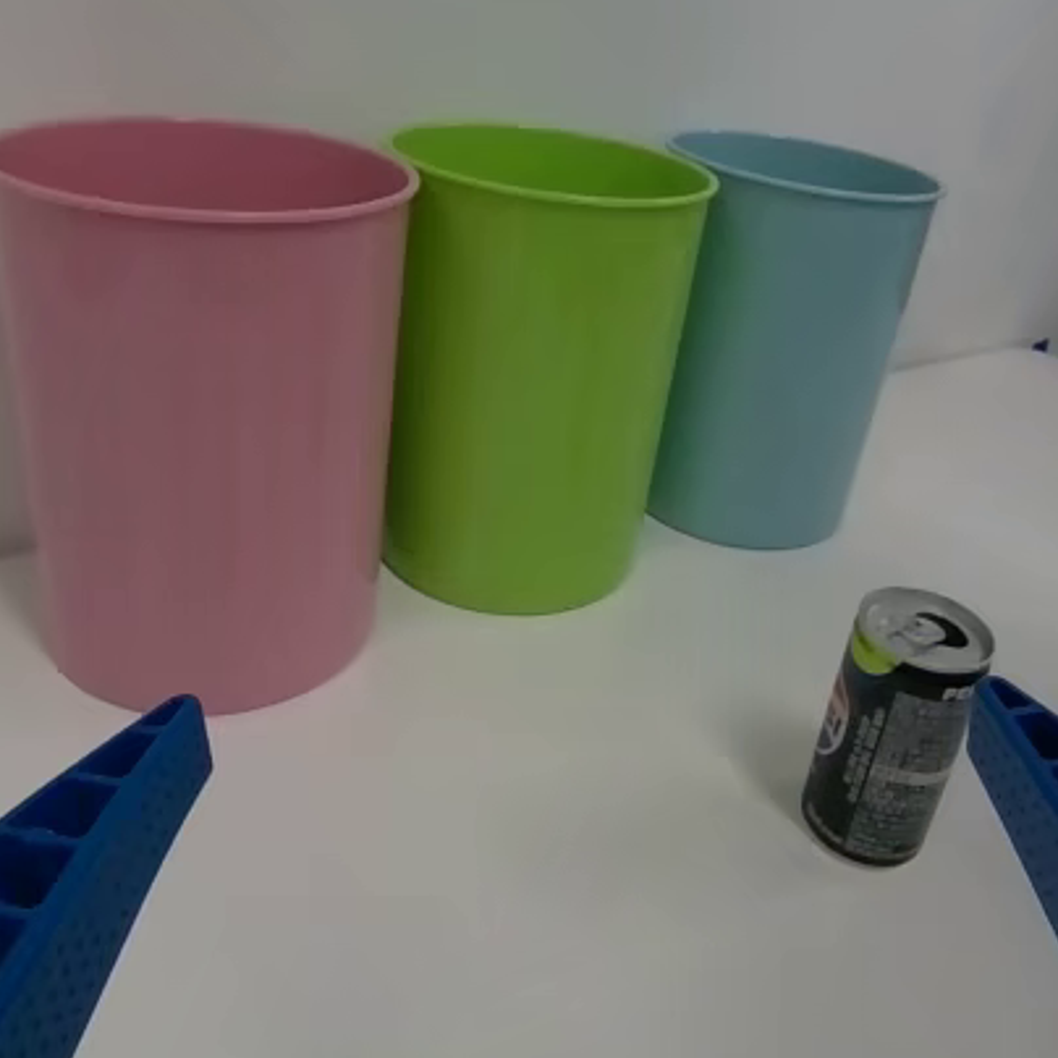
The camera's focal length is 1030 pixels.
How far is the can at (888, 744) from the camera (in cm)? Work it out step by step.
Real size: about 11.3 cm
Endpoints: (849, 861), (938, 595)
Apparent size = sqrt((938 - 849)^2 + (861 - 595)^2) = 280 px
Depth = focal length * real size / apparent size = 1030 * 11.3 / 280 = 41.6 cm
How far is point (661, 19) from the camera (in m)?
0.626
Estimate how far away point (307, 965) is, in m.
0.332
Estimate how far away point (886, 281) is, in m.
0.565
